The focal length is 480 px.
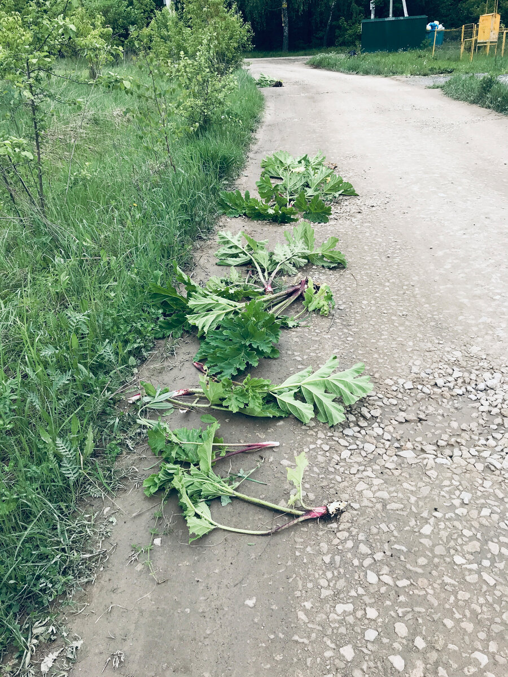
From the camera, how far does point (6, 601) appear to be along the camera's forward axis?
1907mm

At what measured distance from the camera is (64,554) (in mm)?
2086

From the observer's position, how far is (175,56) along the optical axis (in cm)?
1313

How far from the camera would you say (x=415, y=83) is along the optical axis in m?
14.4

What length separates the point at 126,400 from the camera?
9.84ft

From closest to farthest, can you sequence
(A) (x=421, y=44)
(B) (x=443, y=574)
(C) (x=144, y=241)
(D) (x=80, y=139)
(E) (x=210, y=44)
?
(B) (x=443, y=574) → (C) (x=144, y=241) → (D) (x=80, y=139) → (E) (x=210, y=44) → (A) (x=421, y=44)

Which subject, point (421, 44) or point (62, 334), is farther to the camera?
point (421, 44)

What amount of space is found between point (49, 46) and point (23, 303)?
7.91ft

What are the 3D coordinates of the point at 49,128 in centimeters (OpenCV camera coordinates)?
(-286, -294, 674)

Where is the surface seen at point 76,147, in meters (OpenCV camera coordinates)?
(-2.40, -2.58, 6.49)

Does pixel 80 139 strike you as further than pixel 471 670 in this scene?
Yes

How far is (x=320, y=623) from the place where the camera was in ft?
6.02

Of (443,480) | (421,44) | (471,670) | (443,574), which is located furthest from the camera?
(421,44)

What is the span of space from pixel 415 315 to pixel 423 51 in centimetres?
2283

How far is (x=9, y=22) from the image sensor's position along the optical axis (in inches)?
154

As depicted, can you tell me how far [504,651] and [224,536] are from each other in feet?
3.80

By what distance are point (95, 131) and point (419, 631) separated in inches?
296

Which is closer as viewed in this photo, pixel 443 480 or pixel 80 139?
pixel 443 480

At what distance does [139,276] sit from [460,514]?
2930mm

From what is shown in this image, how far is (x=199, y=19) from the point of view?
47.1 feet

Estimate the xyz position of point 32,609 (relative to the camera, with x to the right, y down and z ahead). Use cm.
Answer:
(-90, 110, 195)

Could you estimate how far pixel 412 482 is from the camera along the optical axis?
7.71ft

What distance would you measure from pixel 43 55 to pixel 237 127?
4.66 meters
